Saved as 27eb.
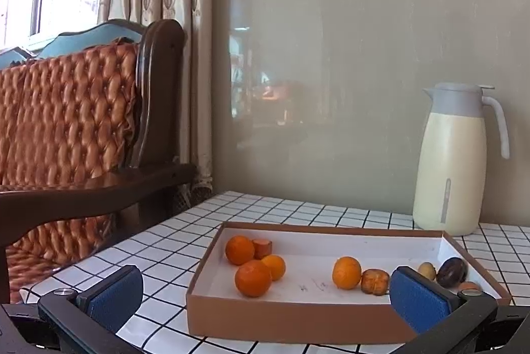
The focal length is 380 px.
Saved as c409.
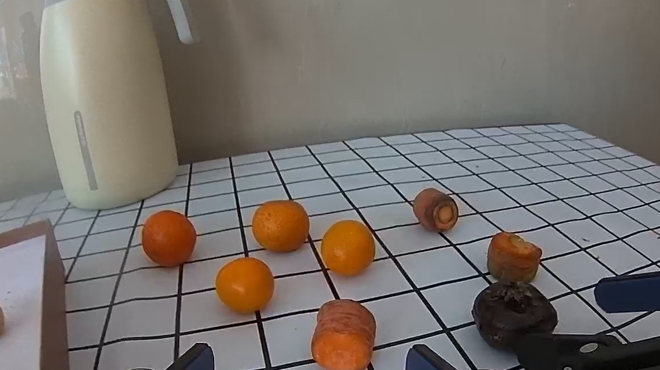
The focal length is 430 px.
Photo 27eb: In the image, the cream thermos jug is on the right.
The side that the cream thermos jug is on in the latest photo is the left.
